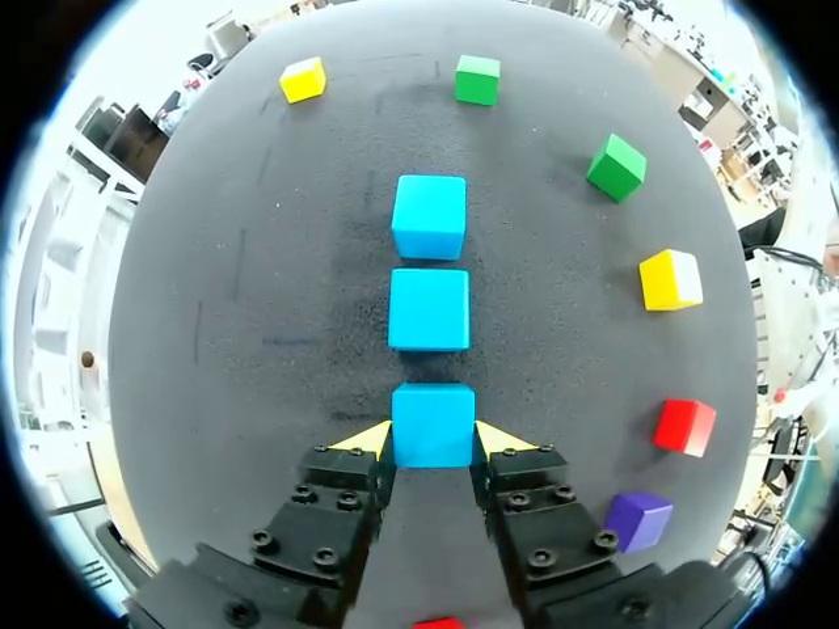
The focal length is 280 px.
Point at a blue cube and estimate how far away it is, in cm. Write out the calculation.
Pixel: (433, 425)
Edges: (392, 426), (475, 426)
Apparent span = 475 − 392 = 83 px
Actual span ≈ 2.9 cm
Distance from the camera = focal length × actual span ÷ apparent span = 280 × 2.9 ÷ 83 = 9.8 cm
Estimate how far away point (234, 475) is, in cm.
11.6
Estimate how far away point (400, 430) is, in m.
0.092
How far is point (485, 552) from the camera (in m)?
0.111
